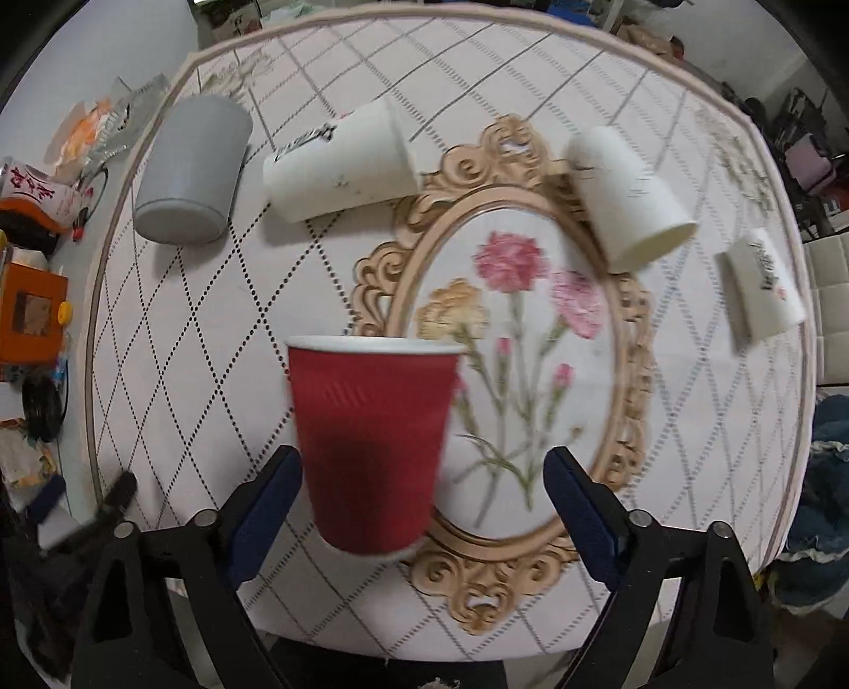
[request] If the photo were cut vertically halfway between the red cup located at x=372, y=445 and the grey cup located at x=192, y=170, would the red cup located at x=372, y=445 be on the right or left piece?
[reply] Right
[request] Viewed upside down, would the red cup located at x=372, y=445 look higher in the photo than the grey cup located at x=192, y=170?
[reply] Yes
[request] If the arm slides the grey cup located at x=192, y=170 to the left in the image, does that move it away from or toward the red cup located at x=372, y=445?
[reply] Away from
